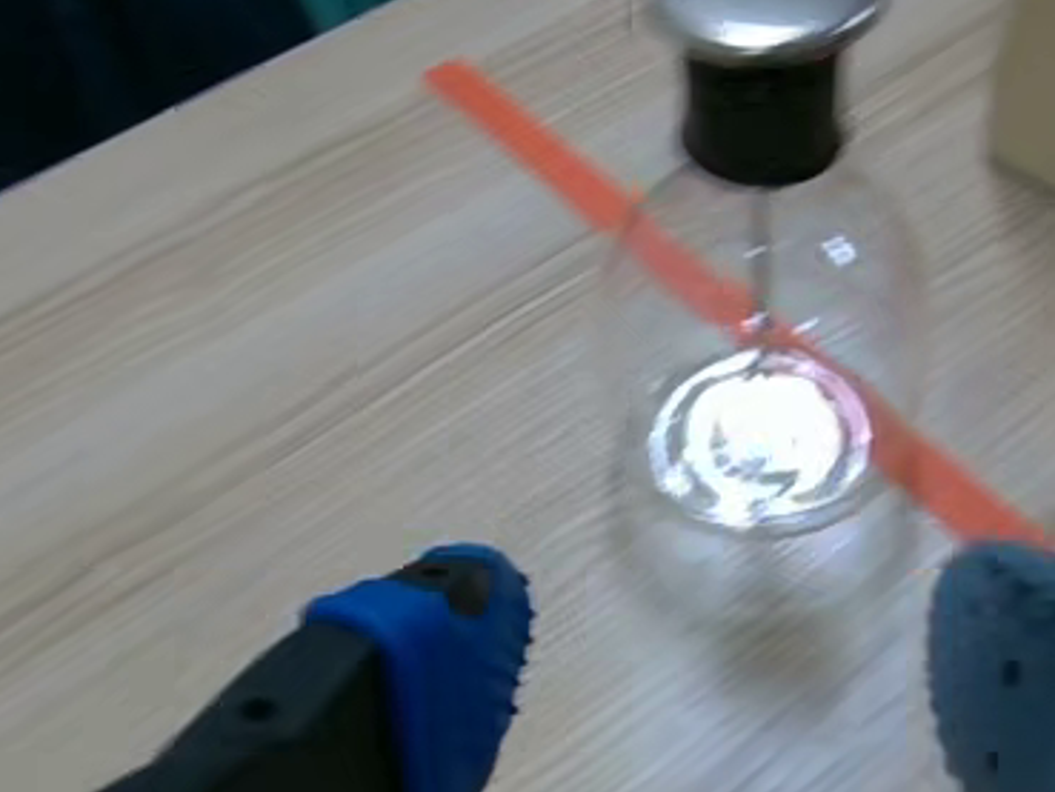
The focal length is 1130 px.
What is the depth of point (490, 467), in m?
0.361
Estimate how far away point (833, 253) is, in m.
0.279
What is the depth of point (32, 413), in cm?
39.5
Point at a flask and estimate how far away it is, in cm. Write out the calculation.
Pixel: (756, 496)
Endpoints: (607, 273), (910, 273)
Size in pixels = 910 - 607 = 303 px
Physical size ~ 8.1 cm
Depth = focal length * physical size / size in pixels = 1130 * 8.1 / 303 = 30.2 cm
